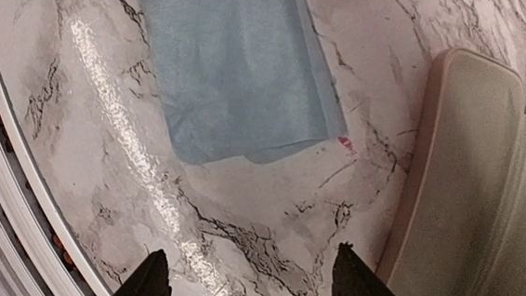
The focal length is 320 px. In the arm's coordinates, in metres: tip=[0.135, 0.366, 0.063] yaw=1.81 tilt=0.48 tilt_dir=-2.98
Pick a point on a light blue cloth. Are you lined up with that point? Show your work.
Light blue cloth: at (243, 74)
Going straight down, the gripper lands at: (244, 218)
Offset right in the image: about -0.001 m
Offset up in the image: about 0.067 m
Image right, in the arm's axes = (cos(yaw), sin(yaw)) = (cos(1.81), sin(1.81)) = (-0.237, 0.972)
Image up, in the arm's axes = (-sin(yaw), cos(yaw)) = (-0.972, -0.237)
Move = offset right * image right + offset up * image up = -0.001 * (-0.237, 0.972) + 0.067 * (-0.972, -0.237) = (-0.065, -0.017) m
Goal = tip + move = (0.135, 0.366) + (-0.065, -0.017) = (0.070, 0.349) m
Length of the move = sqrt((-0.065)^2 + (-0.017)^2) = 0.067 m
Lined up (within 0.02 m)? 0.067 >= 0.02, so no
